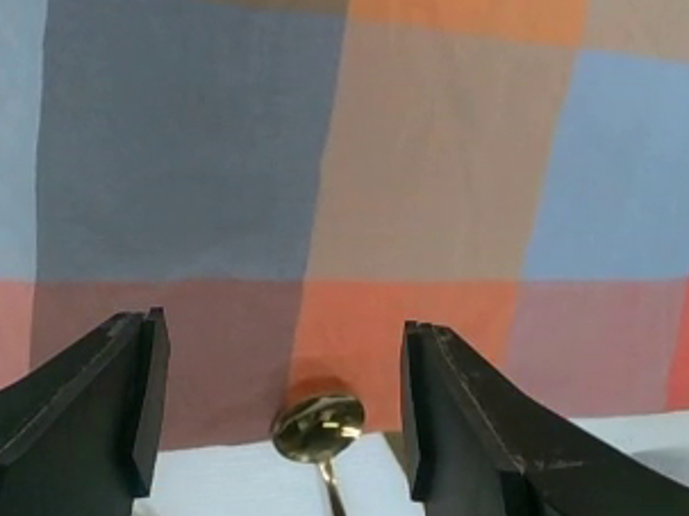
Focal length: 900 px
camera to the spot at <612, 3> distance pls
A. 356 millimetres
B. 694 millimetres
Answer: A.
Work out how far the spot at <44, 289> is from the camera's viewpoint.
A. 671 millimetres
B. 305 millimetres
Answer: B.
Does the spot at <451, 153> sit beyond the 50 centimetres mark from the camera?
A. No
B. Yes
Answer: A.
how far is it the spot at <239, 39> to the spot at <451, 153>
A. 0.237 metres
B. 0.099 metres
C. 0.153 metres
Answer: B.
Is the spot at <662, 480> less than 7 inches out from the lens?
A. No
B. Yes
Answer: B.
